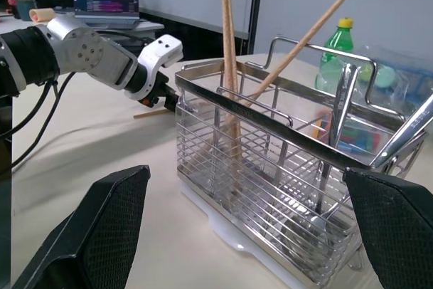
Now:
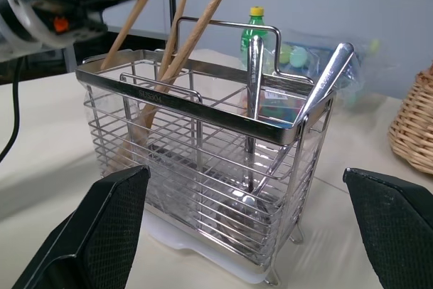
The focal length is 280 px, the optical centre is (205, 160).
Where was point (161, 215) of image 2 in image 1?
[227, 216]
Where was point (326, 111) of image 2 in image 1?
[414, 150]
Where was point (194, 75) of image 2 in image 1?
[280, 92]
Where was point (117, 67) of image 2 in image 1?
[211, 74]
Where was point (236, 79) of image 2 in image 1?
[322, 102]
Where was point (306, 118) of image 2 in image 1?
[394, 159]
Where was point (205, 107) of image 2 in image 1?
[294, 132]
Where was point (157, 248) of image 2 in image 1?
[219, 245]
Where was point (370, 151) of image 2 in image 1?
out of view
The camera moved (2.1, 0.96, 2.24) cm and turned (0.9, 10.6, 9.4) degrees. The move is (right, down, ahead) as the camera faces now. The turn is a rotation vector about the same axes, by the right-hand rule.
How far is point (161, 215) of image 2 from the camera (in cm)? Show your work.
Match in image 1: (227, 216)
Lens distortion: small
Without the rotation = (227, 216) rotated by (-0.9, -10.6, -9.4) degrees = (185, 220)
Shift in x = 185 - 161 = 24 px
Pixels from centre = 185 - 205 = -20 px
Depth = (focal length * move right - pixels from centre * move ahead) / shift = (280 * 2.1 - (-20) * 2.24) / 24 = (588 - (-44.8)) / 24 = 632.8 / 24 = 26.4 cm
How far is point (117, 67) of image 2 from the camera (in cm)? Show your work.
Match in image 1: (211, 74)
Lens distortion: small
Without the rotation = (211, 74) rotated by (-0.9, -10.6, -9.4) degrees = (145, 82)
Shift in x = 145 - 117 = 28 px
Pixels from centre = 145 - 205 = -60 px
Depth = (focal length * move right - pixels from centre * move ahead) / shift = (280 * 2.1 - (-60) * 2.24) / 28 = (588 - (-134.4)) / 28 = 722.4 / 28 = 25.8 cm
